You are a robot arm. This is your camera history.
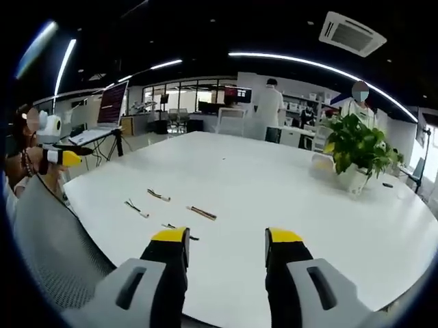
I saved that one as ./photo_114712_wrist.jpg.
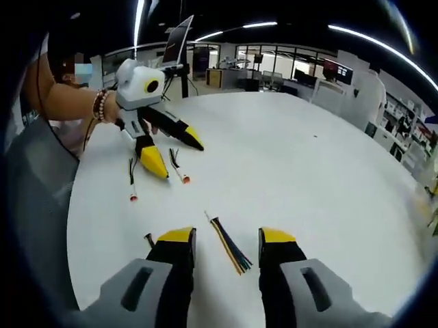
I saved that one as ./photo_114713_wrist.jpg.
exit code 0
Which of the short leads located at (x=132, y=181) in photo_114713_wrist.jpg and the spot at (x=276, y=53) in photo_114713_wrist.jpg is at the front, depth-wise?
The short leads located at (x=132, y=181) in photo_114713_wrist.jpg.
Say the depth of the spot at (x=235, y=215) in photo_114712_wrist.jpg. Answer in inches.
13.3 inches.
